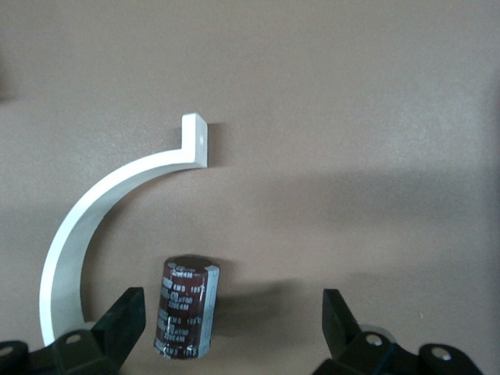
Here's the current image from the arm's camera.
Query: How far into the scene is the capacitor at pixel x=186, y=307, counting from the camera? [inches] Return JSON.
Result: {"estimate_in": 5.9}
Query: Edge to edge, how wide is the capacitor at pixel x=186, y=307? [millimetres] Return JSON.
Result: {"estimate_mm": 28}
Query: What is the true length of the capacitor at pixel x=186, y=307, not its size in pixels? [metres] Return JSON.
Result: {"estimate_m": 0.051}
